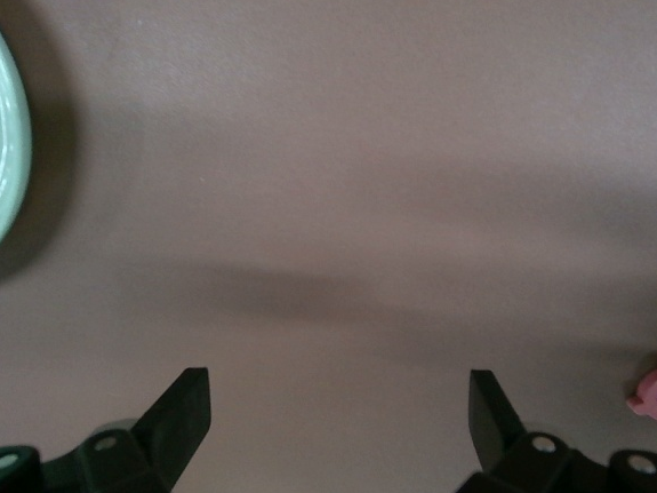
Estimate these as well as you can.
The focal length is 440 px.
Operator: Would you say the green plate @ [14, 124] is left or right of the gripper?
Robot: Left, that's it.
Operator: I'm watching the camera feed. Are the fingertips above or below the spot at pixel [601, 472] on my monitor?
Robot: The fingertips appear above the spot at pixel [601, 472] in the image.
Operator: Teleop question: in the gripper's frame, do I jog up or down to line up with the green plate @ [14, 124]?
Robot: You'd move up.
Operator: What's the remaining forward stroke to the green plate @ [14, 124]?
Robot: I'd say 4.8cm.
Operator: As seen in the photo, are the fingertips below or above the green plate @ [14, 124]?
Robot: In the photo, the fingertips are below the green plate @ [14, 124].
